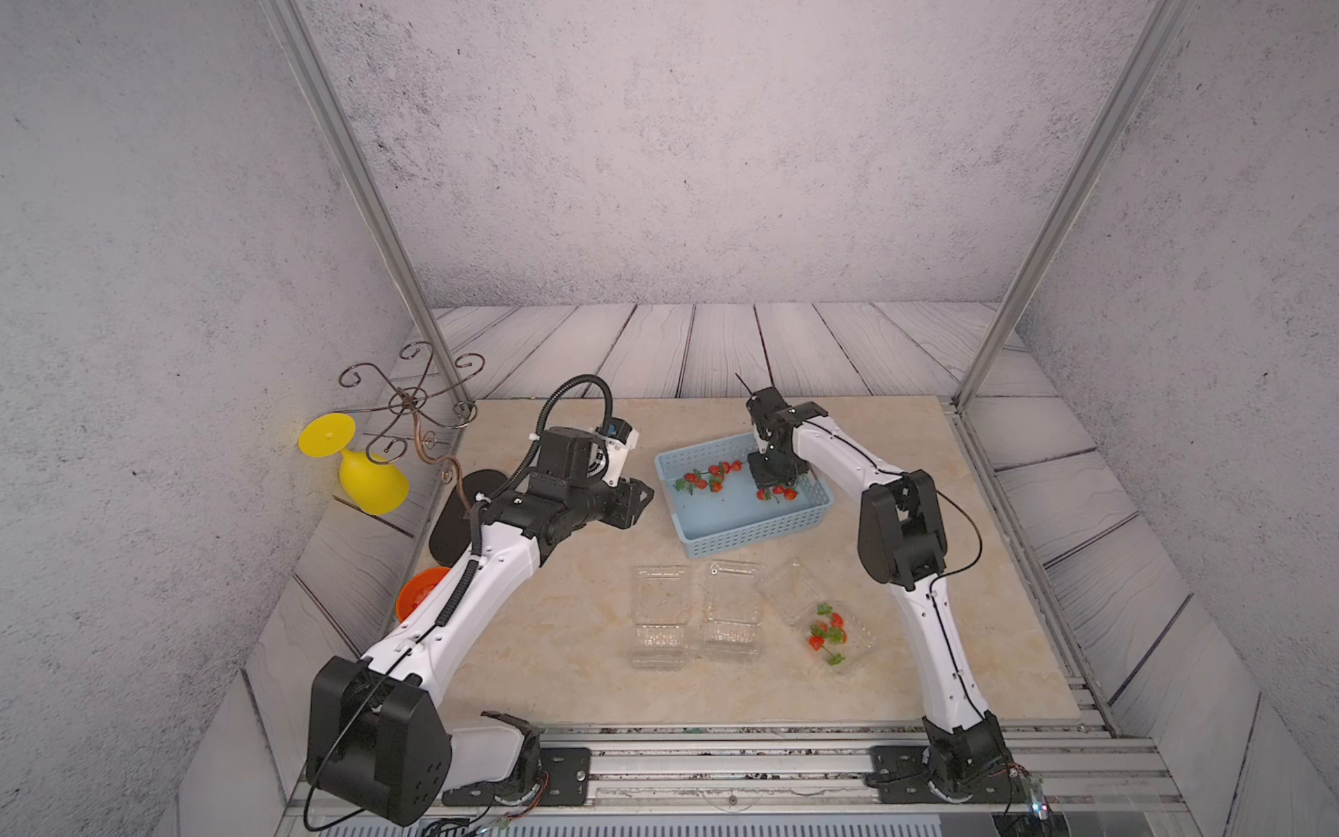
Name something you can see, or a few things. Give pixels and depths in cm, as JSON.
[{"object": "aluminium base rail", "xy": [628, 764], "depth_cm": 76.0}, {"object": "dark wire jewellery stand", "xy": [412, 397], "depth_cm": 80.2}, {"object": "yellow plastic goblet", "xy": [373, 483], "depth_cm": 78.9}]
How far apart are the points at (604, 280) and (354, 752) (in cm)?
84.8
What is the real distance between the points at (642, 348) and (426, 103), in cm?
56.0
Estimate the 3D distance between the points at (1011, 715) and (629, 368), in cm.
94.1
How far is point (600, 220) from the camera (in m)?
0.95
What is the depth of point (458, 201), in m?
0.92
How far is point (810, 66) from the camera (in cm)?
77.6
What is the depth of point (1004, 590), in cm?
93.9
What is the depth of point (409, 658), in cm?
42.9
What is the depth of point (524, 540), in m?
0.54
